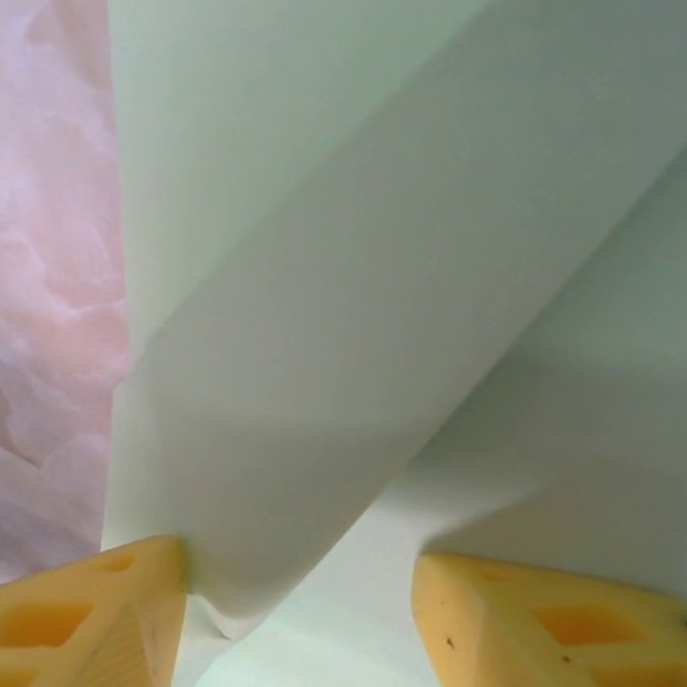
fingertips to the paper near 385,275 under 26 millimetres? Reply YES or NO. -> NO.
